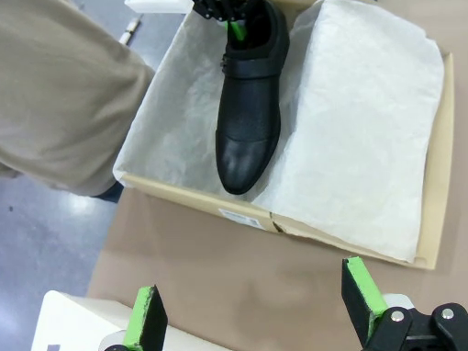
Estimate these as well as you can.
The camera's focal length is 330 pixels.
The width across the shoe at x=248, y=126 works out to 0.071 metres.
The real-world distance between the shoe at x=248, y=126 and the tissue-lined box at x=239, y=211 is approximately 0.111 metres.
